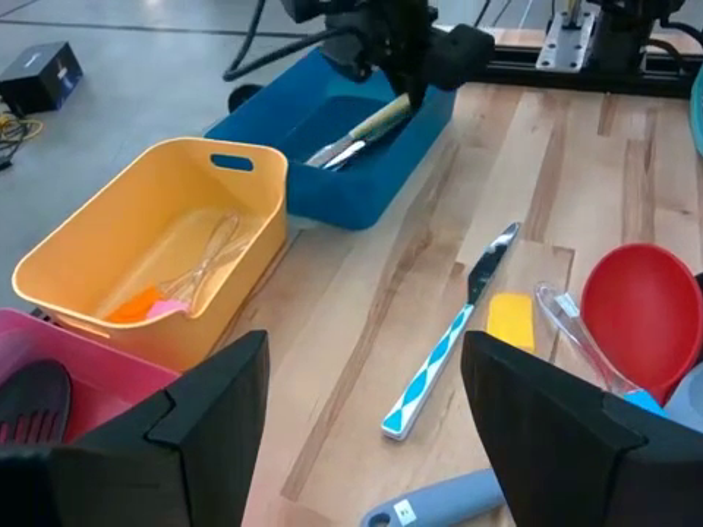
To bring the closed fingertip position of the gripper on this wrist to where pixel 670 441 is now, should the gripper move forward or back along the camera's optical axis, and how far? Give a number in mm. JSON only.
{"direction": "back", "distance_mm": 48}

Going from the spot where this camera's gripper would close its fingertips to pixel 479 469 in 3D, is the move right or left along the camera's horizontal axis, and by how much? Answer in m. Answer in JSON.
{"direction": "right", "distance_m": 0.071}

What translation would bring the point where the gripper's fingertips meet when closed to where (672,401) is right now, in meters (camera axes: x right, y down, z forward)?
(0.176, 0.058, 0.164)

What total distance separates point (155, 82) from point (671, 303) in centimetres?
309.9

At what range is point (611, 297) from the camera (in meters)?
0.33

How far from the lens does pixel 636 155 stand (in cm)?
47.7

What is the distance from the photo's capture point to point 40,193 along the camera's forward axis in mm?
2111

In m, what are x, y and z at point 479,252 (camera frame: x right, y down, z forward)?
(0.107, -0.009, 0.405)

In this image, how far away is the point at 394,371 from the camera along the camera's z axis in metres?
0.33

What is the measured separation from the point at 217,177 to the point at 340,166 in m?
0.13

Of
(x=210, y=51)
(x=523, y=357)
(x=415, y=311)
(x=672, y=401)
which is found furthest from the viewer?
(x=210, y=51)

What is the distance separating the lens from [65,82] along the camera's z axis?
2846mm

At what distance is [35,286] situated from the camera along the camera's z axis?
32.8 cm

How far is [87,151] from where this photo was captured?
2335mm

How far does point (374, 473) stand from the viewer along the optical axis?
0.926 ft

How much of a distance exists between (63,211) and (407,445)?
85.29 inches

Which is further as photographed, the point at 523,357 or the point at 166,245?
the point at 166,245

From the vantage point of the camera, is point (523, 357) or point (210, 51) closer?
point (523, 357)

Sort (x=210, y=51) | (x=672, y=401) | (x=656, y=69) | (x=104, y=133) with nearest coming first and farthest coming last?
1. (x=672, y=401)
2. (x=656, y=69)
3. (x=104, y=133)
4. (x=210, y=51)

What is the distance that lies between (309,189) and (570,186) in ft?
0.80

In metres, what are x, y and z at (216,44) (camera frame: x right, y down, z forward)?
(-0.914, -1.474, 3.143)

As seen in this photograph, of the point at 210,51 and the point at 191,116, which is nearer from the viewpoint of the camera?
the point at 191,116

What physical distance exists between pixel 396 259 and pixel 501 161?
0.17 metres

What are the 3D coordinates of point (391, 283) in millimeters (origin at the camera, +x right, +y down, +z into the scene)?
(32, 16, 389)

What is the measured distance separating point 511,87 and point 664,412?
446 millimetres

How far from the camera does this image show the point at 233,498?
8.0cm

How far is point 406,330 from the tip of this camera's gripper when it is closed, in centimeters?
24.9
